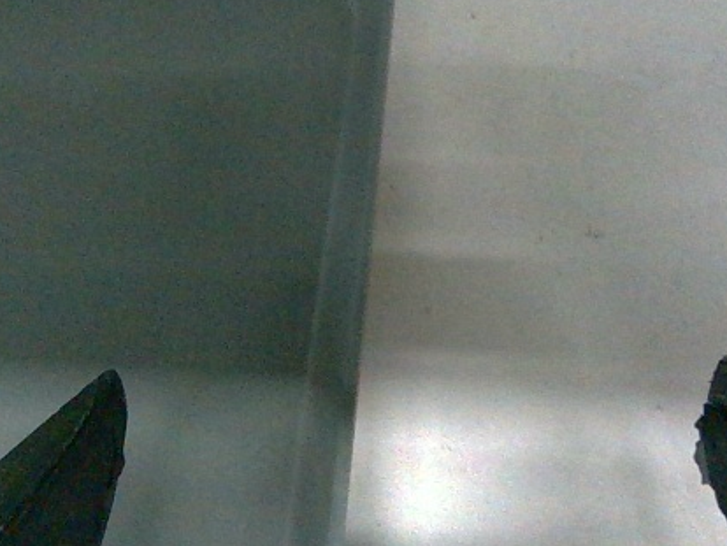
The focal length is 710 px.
Input: does the tray at (53, 109) sit further than 8 cm away from the lens
Options: No | Yes
Output: Yes
Input: Range to point (420, 494)?
Options: 8.1 cm | 12.1 cm
Output: 12.1 cm
Input: Tell me how far into the scene point (552, 7) sits, measured from the camera.
Options: 114.9 cm | 61.2 cm | 32.6 cm | 17.3 cm
Output: 17.3 cm
